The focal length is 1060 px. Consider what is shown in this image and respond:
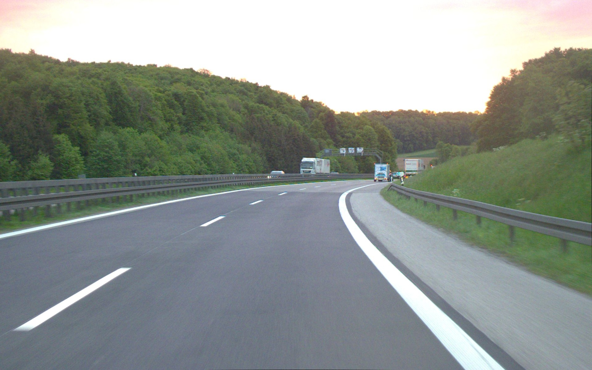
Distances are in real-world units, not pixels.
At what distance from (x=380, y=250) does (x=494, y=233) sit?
11.3 ft

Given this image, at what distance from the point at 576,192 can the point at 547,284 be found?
16590 mm

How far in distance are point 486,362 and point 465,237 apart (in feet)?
51.1

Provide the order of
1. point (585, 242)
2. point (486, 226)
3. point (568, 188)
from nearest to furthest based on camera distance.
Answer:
point (585, 242) → point (486, 226) → point (568, 188)

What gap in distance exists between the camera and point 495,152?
205 ft

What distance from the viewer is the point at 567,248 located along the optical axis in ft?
52.1

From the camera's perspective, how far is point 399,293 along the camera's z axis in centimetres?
1303

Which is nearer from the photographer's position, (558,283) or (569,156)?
(558,283)

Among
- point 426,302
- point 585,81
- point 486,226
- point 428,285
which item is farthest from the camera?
point 585,81

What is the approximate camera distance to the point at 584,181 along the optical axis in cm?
3055

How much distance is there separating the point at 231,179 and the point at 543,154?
31.2 m

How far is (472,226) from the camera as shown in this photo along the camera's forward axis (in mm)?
25576

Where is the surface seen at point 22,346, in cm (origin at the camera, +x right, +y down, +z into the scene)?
(-232, 140, 904)

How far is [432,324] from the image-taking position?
412 inches

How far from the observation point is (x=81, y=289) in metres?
13.1

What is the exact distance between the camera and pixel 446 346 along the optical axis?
9178mm

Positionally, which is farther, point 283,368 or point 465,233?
point 465,233

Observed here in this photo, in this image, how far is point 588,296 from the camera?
12.7 metres

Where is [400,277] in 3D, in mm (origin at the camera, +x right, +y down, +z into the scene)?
(1514, 1360, 15053)

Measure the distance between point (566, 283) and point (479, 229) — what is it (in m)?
9.39

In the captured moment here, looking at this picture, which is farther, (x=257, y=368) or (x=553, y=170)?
(x=553, y=170)

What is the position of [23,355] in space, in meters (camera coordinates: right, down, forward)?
(-2.18, 1.40, 8.52)

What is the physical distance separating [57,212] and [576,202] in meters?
15.3
